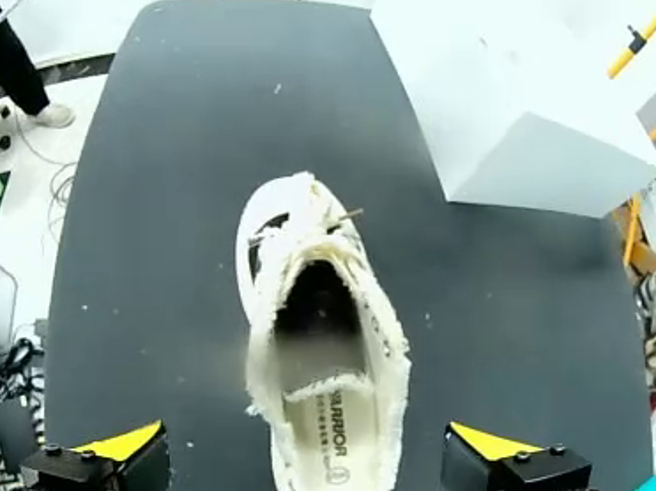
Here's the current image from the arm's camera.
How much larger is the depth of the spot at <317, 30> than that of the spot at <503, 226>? 9.6 cm
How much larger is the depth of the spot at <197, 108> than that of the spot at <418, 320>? 5.6 cm
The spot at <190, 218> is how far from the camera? 30.4 cm
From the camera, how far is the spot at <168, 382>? 24.1 cm
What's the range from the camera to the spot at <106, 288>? 26.1 cm
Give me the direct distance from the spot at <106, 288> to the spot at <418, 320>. 26.0 cm
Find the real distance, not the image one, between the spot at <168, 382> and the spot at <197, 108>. 27.6 cm
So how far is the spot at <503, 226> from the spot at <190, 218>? 31.7 cm
